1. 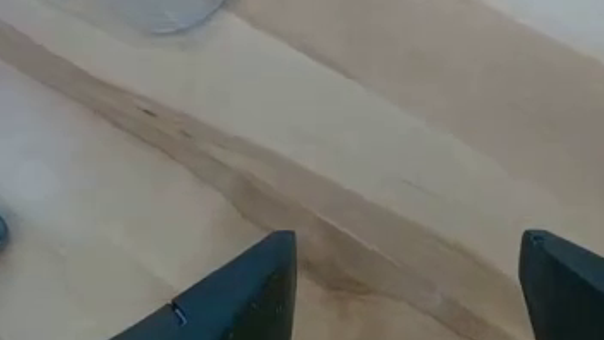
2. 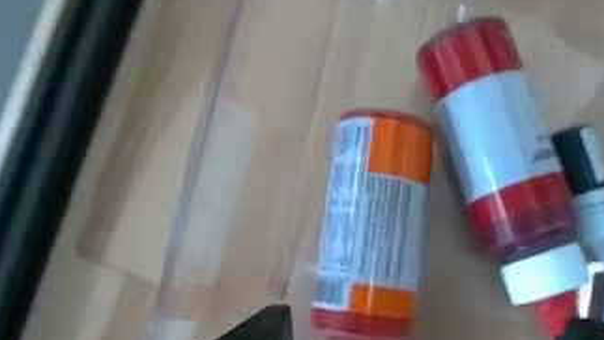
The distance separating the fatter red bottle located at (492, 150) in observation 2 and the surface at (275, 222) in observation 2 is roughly 0.094 m.
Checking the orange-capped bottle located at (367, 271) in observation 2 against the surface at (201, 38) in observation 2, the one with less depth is the orange-capped bottle located at (367, 271) in observation 2.
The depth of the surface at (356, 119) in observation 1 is 0.185 m.
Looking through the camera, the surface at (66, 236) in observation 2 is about 0.267 m away.
